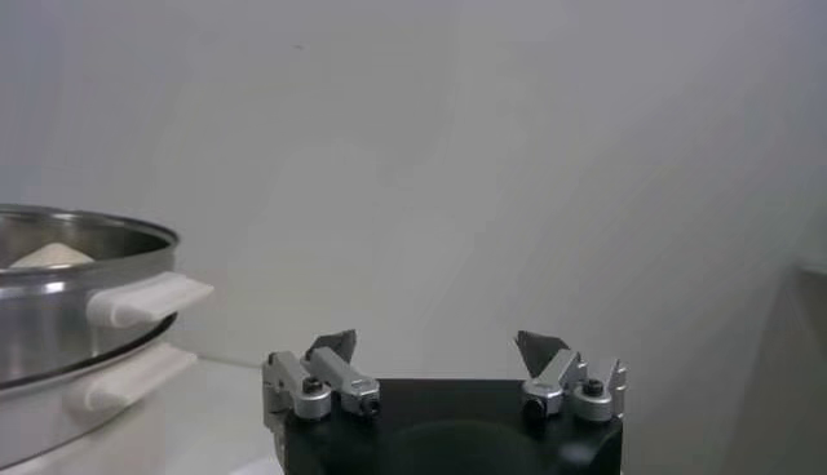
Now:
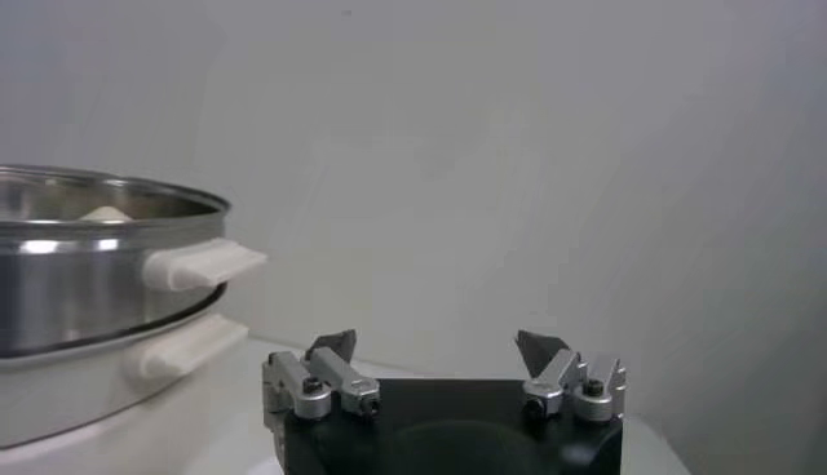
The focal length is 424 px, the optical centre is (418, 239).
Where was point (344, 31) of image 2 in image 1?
[293, 66]
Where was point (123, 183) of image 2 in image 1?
[72, 217]
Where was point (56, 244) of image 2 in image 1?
[3, 290]
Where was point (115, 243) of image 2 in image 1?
[60, 285]
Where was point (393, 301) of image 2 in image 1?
[346, 320]
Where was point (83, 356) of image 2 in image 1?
[27, 394]
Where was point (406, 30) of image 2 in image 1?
[351, 65]
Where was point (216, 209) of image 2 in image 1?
[165, 242]
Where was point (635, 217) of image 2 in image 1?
[565, 236]
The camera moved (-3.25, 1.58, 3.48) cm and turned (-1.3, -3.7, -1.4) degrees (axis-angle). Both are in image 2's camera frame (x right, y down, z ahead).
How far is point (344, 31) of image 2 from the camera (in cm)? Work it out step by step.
In image 1: (293, 66)
Lens distortion: small
With the camera's turn undone = (293, 66) rotated by (1.3, 3.7, 1.4) degrees = (326, 55)
Shift in y = 55 − 31 = 24 px
Pixels from centre = 55 − 239 = -184 px
Depth = (focal length × move down − pixels from centre × move ahead) ÷ shift = (424 × 1.58 − (-184) × 3.48) ÷ 24 = (669.92 − (-640.32)) ÷ 24 = 1310.24 ÷ 24 = 54.6 cm
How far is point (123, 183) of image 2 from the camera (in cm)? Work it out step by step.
In image 1: (72, 217)
Lens distortion: small
With the camera's turn undone = (72, 217) rotated by (1.3, 3.7, 1.4) degrees = (116, 201)
Shift in y = 201 − 183 = 18 px
Pixels from centre = 201 − 239 = -38 px
Depth = (focal length × move down − pixels from centre × move ahead) ÷ shift = (424 × 1.58 − (-38) × 3.48) ÷ 18 = (669.92 − (-132.24)) ÷ 18 = 802.16 ÷ 18 = 44.6 cm
